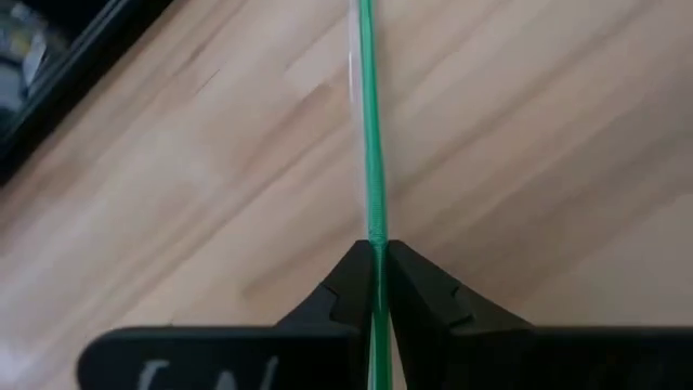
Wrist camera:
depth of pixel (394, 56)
14.2 centimetres, roughly.
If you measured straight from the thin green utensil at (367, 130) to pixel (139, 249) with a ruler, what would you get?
The distance is about 13.1 centimetres.
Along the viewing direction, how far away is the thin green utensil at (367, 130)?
That's 13.3 centimetres.
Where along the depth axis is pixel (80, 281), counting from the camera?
Maybe 18.8 centimetres.
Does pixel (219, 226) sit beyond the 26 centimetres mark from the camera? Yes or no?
no
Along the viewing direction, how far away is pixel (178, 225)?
Depth: 16.8 centimetres.
